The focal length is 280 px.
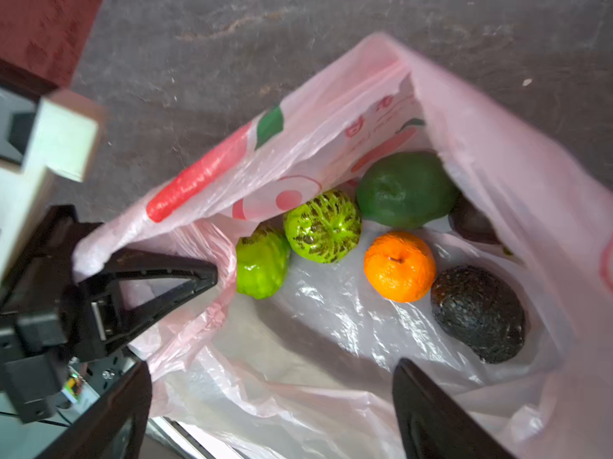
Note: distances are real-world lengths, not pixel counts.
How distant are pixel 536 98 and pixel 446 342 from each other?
0.228 m

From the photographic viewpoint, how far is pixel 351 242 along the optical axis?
0.887ft

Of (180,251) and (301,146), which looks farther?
(180,251)

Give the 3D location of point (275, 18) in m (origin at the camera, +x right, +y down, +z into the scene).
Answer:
(-0.043, -0.264, 0.364)

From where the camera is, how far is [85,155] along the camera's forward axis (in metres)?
0.109

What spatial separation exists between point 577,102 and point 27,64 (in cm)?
77.5

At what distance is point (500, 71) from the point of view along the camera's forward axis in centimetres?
29.7

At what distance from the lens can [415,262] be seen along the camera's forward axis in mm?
263

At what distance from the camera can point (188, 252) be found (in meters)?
0.175

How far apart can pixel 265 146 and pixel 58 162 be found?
0.091 meters

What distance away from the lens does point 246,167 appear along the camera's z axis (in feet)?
0.330

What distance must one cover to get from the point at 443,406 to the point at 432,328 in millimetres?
236

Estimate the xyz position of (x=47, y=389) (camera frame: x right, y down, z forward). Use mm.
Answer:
(-125, 72, 124)

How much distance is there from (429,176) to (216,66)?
31.5cm

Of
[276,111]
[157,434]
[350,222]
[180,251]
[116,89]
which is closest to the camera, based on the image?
[276,111]

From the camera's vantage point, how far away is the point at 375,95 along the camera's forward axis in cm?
9.2

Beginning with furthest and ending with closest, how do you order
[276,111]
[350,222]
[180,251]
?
[350,222] > [180,251] > [276,111]

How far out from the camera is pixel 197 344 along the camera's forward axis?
172mm

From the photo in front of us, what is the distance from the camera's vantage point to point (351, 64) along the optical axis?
0.286 ft

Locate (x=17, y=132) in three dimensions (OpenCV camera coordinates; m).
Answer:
(-0.115, -0.036, 0.096)

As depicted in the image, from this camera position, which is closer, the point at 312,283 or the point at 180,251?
the point at 180,251

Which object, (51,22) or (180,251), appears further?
(51,22)

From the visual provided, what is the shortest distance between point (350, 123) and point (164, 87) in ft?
1.362
